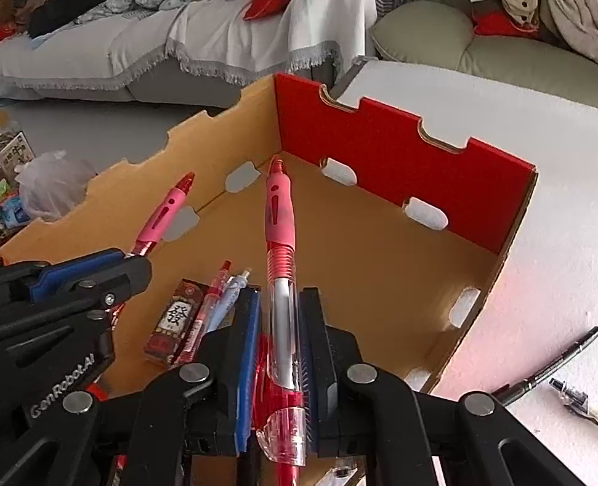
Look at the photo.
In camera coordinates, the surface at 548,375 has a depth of twenty-one centimetres.
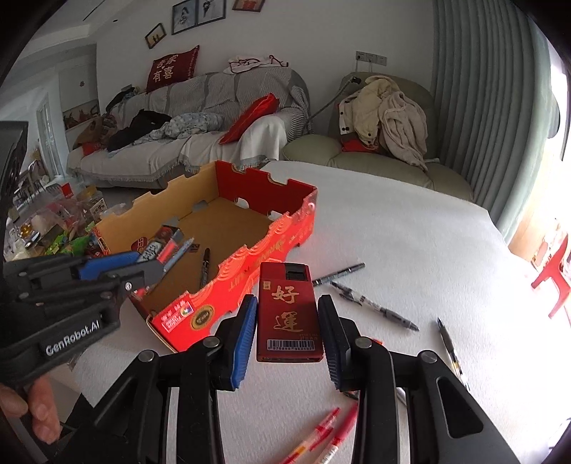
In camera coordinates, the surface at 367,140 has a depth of one hundred ten centimetres.
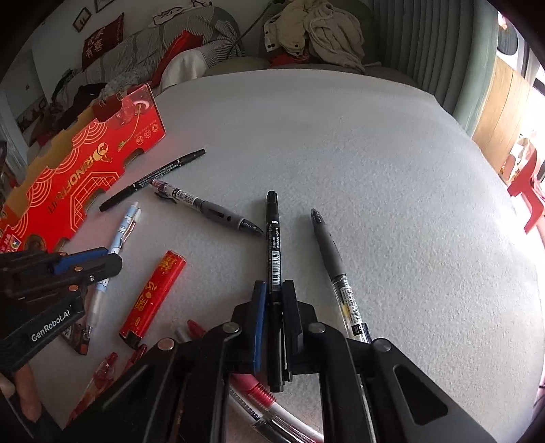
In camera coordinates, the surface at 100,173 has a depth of eighteen centimetres.
